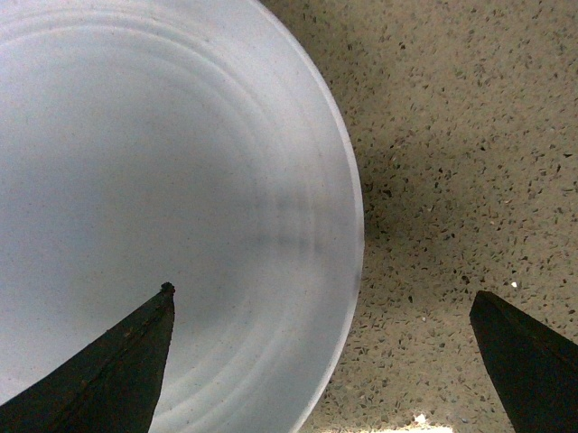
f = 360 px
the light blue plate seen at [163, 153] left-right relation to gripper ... left
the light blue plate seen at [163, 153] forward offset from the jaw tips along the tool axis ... 6.5cm
